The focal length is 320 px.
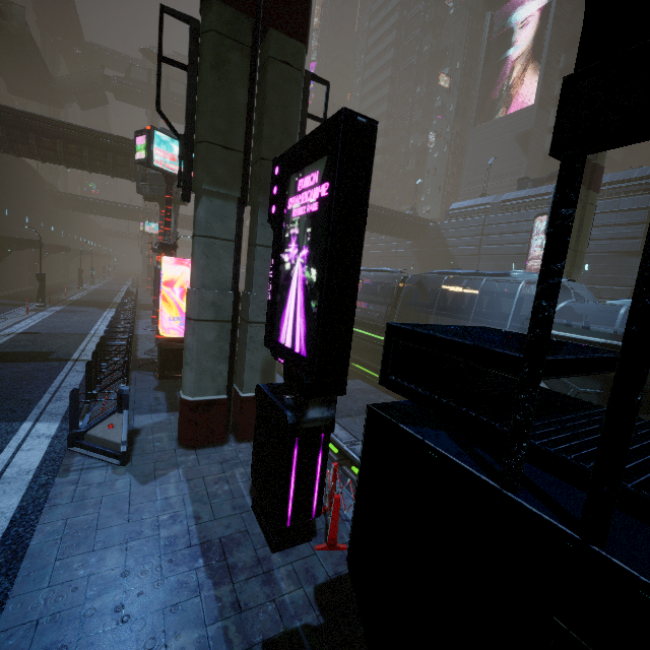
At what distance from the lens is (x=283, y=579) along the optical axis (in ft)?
14.7

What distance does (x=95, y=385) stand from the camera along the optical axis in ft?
33.1

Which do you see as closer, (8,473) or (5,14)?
(8,473)

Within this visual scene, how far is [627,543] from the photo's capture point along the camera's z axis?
3.23 ft

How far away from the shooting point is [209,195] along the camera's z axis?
671cm

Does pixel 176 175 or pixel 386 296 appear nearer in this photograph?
pixel 176 175

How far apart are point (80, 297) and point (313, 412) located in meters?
36.9

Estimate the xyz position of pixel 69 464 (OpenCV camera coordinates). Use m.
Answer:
(-5.04, 2.76, 6.42)

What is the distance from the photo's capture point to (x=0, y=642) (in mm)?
3416

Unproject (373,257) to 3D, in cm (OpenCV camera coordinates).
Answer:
(686, -960, 4622)

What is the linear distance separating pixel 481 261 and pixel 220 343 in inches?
1203

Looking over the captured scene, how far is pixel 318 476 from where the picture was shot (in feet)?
15.8

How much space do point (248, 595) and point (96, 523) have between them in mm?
2743

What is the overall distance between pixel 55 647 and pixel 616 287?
30244 millimetres

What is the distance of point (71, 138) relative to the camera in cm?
2102

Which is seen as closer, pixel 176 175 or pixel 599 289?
pixel 176 175

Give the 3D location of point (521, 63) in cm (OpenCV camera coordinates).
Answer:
(3352, -4461, 5544)

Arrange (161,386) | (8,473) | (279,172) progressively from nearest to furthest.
1. (279,172)
2. (8,473)
3. (161,386)

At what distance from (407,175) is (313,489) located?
64.8m

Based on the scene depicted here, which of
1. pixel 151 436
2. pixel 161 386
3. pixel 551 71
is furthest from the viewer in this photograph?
pixel 551 71

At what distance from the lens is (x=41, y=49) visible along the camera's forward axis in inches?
2185

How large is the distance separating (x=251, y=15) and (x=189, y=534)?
375 inches

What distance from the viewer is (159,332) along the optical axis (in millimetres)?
14805
